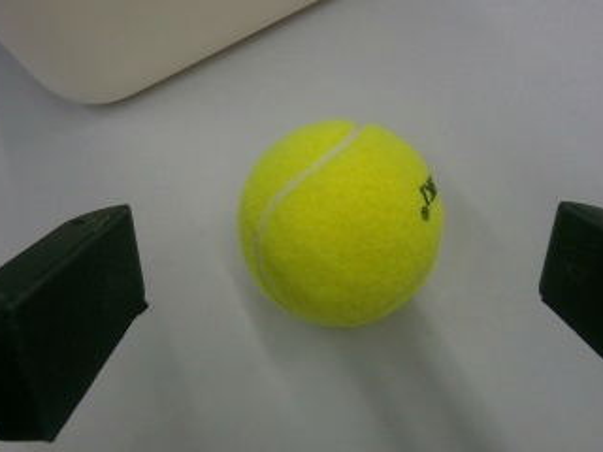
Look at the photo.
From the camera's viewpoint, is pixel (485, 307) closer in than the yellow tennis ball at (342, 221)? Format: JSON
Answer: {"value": false}
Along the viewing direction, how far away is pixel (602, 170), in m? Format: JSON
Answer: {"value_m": 0.173}
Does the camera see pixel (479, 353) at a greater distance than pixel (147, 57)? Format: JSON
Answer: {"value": false}
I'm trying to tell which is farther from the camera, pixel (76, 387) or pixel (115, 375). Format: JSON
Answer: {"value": "pixel (115, 375)"}
